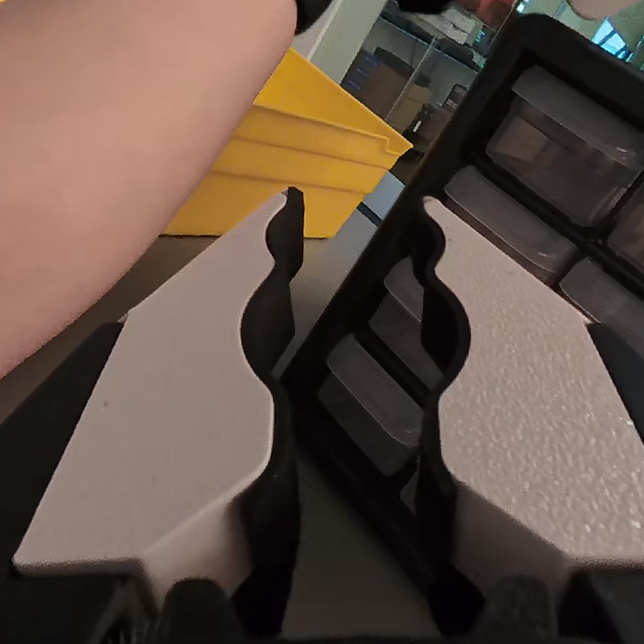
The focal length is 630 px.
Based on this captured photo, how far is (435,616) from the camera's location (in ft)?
0.884

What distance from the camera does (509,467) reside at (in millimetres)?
73

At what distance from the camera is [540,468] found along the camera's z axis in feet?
0.239

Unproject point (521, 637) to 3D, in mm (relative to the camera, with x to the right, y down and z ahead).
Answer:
(17, 26, 56)

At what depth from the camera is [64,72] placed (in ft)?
0.589

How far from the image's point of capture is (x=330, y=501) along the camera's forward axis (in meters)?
0.294

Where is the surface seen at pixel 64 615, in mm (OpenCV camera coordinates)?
(-23, 27, 64)

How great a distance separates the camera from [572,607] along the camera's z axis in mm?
66

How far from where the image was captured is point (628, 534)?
66mm

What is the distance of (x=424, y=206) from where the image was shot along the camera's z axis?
12.1cm

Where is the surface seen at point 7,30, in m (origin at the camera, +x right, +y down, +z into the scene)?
(-0.089, -0.084, 0.179)

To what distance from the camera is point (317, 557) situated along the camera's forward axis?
266mm
